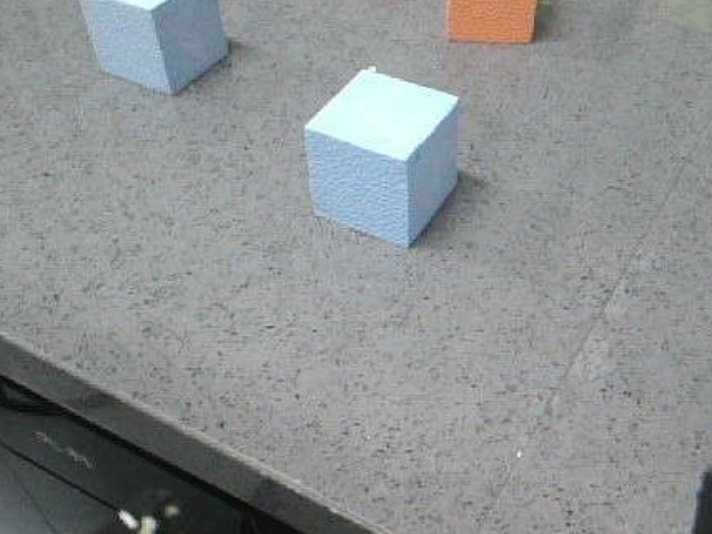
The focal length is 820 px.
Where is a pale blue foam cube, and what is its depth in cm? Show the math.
Pixel: (381, 142)
Endpoints: (358, 228), (403, 80)
Size in the image = √((403 - 358)² + (228 - 80)²) = 155 px
Physical size ≈ 8.2 cm
Distance from the camera = focal length · physical size / size in the image = 820 · 8.2 / 155 = 43.4 cm
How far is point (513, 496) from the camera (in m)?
0.34
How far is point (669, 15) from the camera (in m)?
0.61
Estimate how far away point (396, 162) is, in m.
0.40
